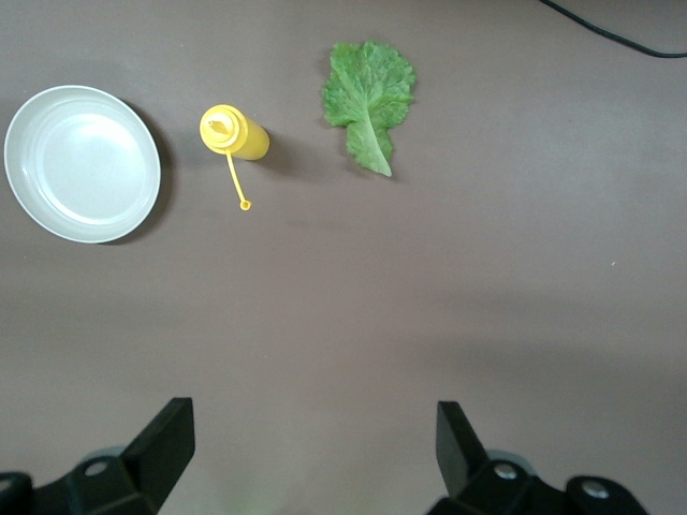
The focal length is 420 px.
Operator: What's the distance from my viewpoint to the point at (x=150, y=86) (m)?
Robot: 0.536 m
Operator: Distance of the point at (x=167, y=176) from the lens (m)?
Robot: 0.558 m
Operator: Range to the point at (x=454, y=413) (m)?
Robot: 0.134 m
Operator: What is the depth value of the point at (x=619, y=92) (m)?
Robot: 0.536 m
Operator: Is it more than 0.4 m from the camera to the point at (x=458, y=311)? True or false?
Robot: True
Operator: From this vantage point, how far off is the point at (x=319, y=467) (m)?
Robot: 0.641 m
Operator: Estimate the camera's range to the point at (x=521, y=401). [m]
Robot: 0.618 m
